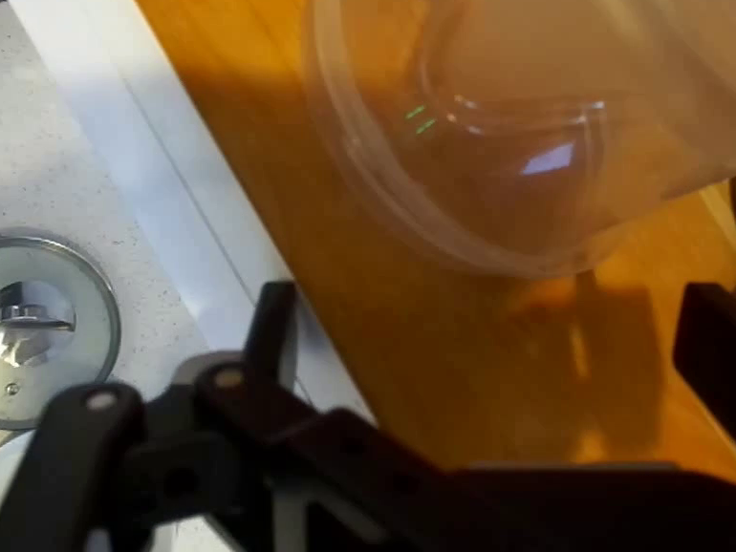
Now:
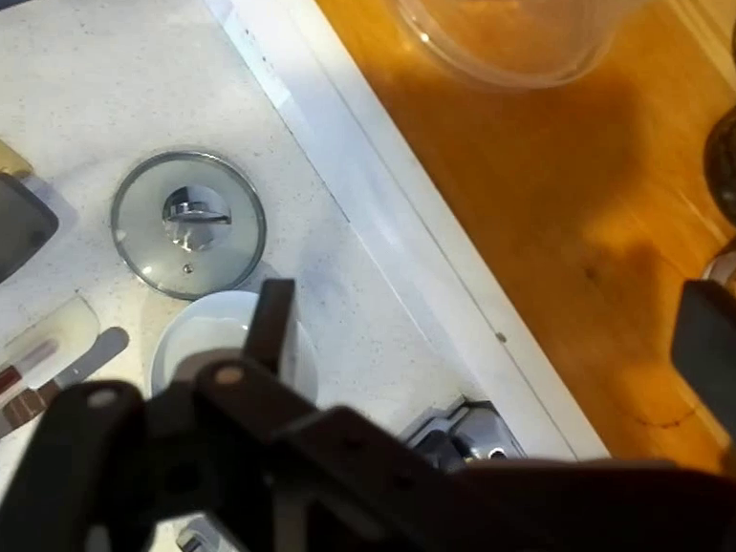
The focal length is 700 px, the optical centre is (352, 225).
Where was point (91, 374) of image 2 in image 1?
out of view
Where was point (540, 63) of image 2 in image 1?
[554, 241]
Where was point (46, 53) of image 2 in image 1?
out of view
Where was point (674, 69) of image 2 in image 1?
[680, 230]
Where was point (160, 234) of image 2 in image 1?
out of view
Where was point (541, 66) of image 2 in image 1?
[555, 245]
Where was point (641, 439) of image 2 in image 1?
out of view
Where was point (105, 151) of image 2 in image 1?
out of view
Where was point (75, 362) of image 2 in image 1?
out of view
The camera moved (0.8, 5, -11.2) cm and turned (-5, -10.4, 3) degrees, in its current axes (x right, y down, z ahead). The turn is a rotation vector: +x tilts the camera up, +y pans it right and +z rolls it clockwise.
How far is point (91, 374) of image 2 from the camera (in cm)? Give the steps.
In image 1: out of view, so can't triangulate
Estimated depth ≈ 70.8 cm
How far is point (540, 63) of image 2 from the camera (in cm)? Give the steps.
In image 1: (554, 241)
Lens distortion: small
Without the rotation = (554, 241) rotated by (5, 10.4, -3) degrees = (701, 164)
Shift in x = 701 - 540 = 161 px
Pixels from centre = 701 - 352 = 349 px
Depth = (focal length × move right - pixels from centre × move ahead) / shift = (700 × 0.8 - 349 × (-11.2)) / 161 = (560 - (-3908.8)) / 161 = 4468.8 / 161 = 27.8 cm
